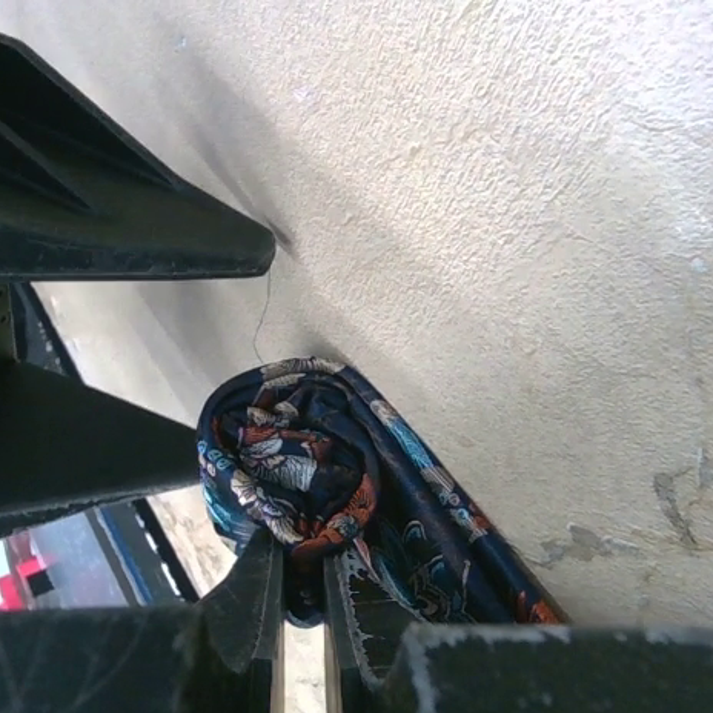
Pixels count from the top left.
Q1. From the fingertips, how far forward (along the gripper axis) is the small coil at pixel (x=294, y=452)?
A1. ~0.3 in

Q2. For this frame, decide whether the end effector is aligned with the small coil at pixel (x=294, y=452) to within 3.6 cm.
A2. yes

